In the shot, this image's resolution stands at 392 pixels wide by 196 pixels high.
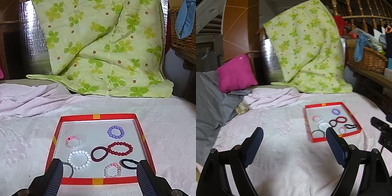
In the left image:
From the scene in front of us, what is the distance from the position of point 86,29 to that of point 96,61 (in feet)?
0.687

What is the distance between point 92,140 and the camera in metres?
0.475

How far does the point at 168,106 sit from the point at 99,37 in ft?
1.930

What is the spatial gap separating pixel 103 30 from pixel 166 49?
0.442 m

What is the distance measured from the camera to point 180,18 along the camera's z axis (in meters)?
0.581

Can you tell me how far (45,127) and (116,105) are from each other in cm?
31.4

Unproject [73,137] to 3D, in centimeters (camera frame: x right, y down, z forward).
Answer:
(-7.8, 12.2, 48.7)

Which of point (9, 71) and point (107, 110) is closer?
point (107, 110)

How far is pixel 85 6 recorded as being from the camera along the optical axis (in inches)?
33.91

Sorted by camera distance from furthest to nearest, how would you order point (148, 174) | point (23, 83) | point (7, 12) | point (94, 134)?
point (7, 12), point (23, 83), point (94, 134), point (148, 174)

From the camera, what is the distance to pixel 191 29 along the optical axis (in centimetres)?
58.8

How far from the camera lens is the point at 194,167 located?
36.3 cm

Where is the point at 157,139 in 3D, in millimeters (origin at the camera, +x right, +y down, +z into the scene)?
(193, 129, 483)

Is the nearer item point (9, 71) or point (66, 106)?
point (66, 106)

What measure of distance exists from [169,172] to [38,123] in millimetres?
489

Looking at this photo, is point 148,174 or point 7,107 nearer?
point 148,174

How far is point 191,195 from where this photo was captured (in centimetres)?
28.5

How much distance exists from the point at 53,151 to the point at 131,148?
22.4 centimetres

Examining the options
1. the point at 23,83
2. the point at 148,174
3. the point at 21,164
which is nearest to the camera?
the point at 148,174

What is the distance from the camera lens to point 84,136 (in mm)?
494

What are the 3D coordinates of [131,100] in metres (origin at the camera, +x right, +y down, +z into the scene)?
(0.154, 0.012, 0.730)

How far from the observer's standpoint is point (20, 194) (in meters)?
0.067

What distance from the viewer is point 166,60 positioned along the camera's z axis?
1051 mm
